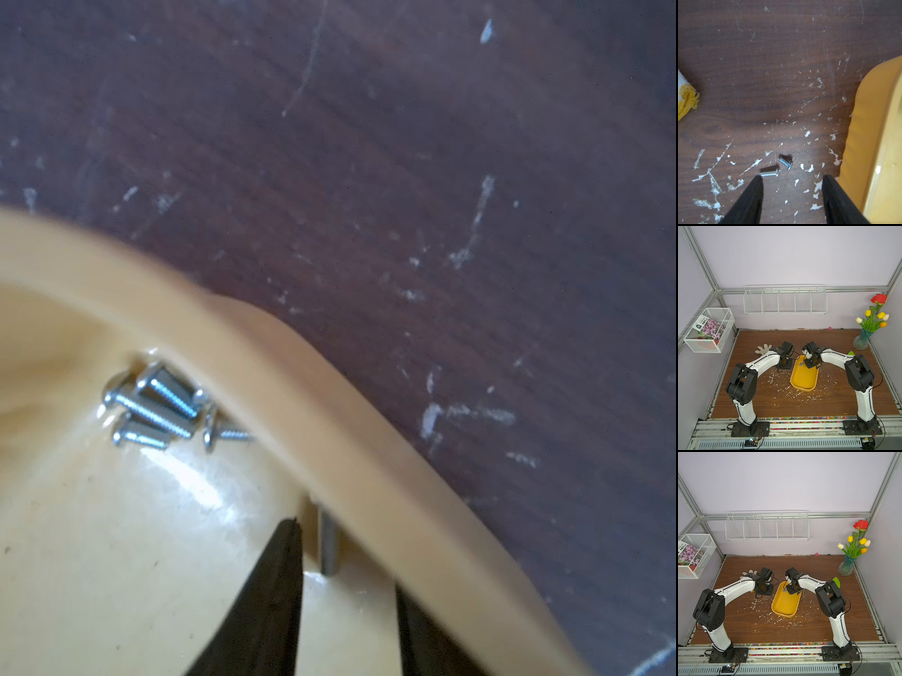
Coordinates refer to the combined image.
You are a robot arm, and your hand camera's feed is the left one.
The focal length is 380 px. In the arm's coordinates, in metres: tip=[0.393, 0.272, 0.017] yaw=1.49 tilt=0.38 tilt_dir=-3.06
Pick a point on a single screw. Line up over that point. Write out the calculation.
Single screw: pixel (329, 545)
Spot straight below the gripper: (344, 540)
Offset right in the image ≈ -0.004 m
Offset up in the image ≈ -0.001 m
Image right, in the arm's axes = (cos(yaw), sin(yaw)) = (cos(1.49), sin(1.49)) = (0.081, 0.997)
Image up, in the arm's axes = (-sin(yaw), cos(yaw)) = (-0.997, 0.081)
Move = offset right · image right + offset up · image up = -0.004 · (0.081, 0.997) + (-0.001) · (-0.997, 0.081) = (0.001, -0.004) m
Target = tip + move = (0.393, 0.272) + (0.001, -0.004) = (0.394, 0.268) m
Length of the move = √(0.001² + (-0.004)²) = 0.004 m
Lined up before moving (within 0.02 m)? 0.004 < 0.02, so yes
